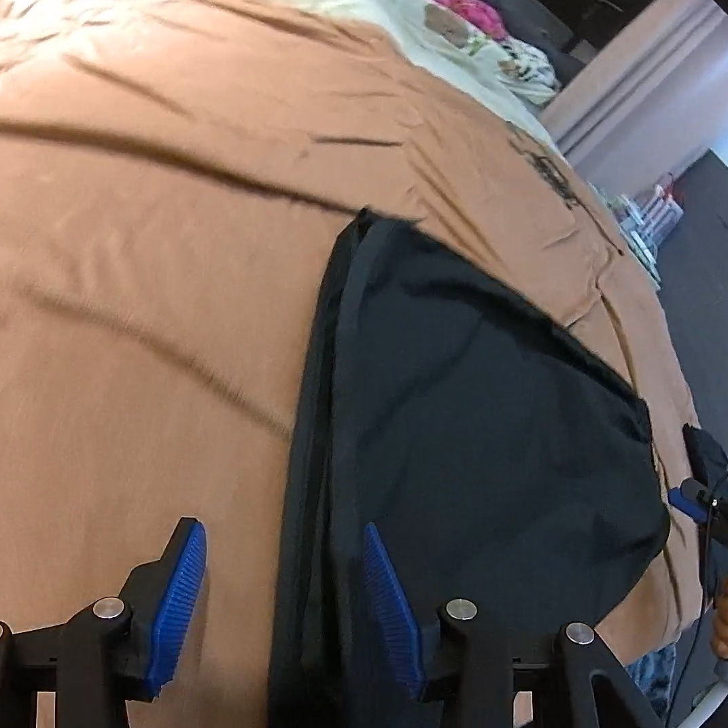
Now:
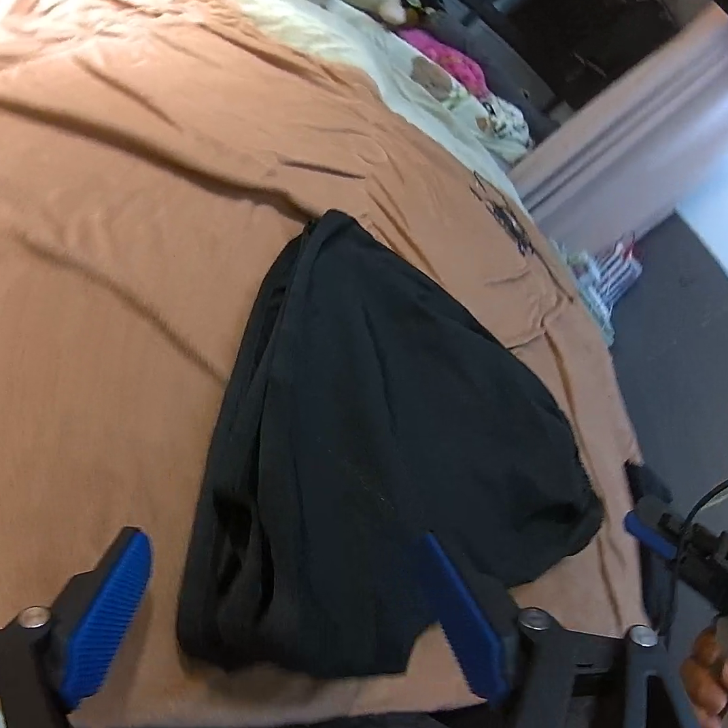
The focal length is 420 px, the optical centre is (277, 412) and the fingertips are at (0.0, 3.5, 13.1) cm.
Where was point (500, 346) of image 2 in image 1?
[561, 329]
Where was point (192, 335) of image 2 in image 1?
[244, 380]
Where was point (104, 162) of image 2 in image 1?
[112, 173]
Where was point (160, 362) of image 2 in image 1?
[211, 424]
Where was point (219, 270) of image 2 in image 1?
[264, 285]
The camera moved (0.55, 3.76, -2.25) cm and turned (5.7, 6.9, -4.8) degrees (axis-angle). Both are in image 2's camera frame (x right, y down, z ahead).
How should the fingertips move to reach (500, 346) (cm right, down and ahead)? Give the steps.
Match in image 1: (561, 329)
Lens distortion: significant, but it mostly cancels in the depth
With the camera's turn undone = (561, 329) rotated by (-5.7, -6.9, 4.8) degrees = (494, 396)
Shift in y = 396 - 346 = 50 px
Pixels from centre = 396 - 412 = -16 px
Depth = (focal length · move down - pixels from centre · move ahead) / shift = (420 · 3.76 - (-16) · (-2.25)) / 50 = (1579.2 - 36) / 50 = 1543.2 / 50 = 30.9 cm
Right of the camera ≈ 18.5 cm
Down from the camera ≈ -5.4 cm
Offset = (right, down, depth) - fingertips = (18.5, -5.4, 30.9) - (0.0, 3.5, 13.1) = (18.5, -8.9, 17.8) cm
If I closed now, would that point be between the fingertips? no
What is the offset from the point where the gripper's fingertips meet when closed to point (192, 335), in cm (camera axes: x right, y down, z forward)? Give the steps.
Match in image 1: (244, 380)
Lens distortion: small
With the camera's turn undone = (244, 380) rotated by (-5.7, -6.9, 4.8) degrees = (194, 417)
Shift in y = 417 - 335 = 82 px
Pixels from centre = 417 - 412 = 5 px
Depth = (focal length · move down - pixels from centre · move ahead) / shift = (420 · 3.76 - 5 · (-2.25)) / 82 = (1579.2 - (-11.25)) / 82 = 1590.45 / 82 = 19.4 cm
Right of the camera = (x - centre x) · depth / focal length = (192 - 277) · 19.4 / 420 = -3.9 cm
Down from the camera = (y - centre y) · depth / focal length = (335 - 412) · 19.4 / 420 = -3.6 cm
Offset = (right, down, depth) - fingertips = (-3.9, -3.6, 19.4) - (0.0, 3.5, 13.1) = (-3.9, -7.1, 6.3) cm
If I closed now, would that point be between the fingertips? no
